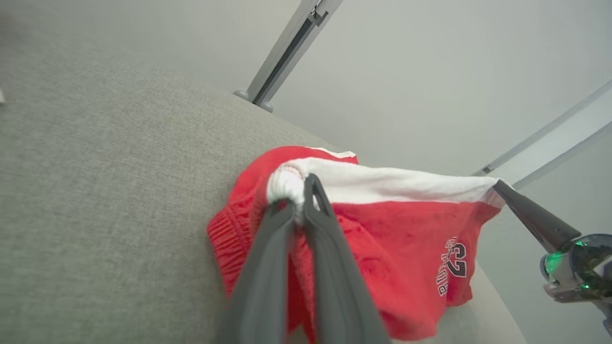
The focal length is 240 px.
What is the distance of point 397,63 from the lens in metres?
0.628

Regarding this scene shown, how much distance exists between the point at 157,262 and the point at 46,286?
43mm

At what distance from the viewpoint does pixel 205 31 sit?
490 mm

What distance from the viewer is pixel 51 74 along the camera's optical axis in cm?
15.3

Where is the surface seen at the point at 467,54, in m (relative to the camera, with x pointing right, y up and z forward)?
(0.457, 0.313, 0.642)

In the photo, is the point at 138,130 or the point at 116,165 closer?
the point at 116,165

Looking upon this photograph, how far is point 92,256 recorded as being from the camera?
10.7 cm

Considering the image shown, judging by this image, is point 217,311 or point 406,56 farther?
point 406,56

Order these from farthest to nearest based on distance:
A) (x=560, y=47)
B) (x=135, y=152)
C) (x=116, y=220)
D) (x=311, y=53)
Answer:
(x=560, y=47) > (x=311, y=53) > (x=135, y=152) > (x=116, y=220)

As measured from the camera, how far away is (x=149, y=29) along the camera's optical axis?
1.526 ft

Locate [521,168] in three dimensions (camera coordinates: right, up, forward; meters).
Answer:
(0.927, -0.011, 0.970)

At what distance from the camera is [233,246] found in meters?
0.137

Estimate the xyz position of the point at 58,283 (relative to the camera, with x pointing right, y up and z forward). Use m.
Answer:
(-0.106, -0.051, 0.094)

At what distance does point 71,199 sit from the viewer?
11.6 centimetres

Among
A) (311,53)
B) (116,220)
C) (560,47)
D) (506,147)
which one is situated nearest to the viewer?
(116,220)

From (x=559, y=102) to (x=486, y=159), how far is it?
1.053 ft

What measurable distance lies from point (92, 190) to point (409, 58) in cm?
70.4

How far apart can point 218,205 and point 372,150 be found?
0.756 metres

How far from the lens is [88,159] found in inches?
5.25

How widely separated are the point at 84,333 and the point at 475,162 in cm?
123.8

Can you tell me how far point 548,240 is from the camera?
208mm

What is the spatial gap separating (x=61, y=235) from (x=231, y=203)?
3.30 inches
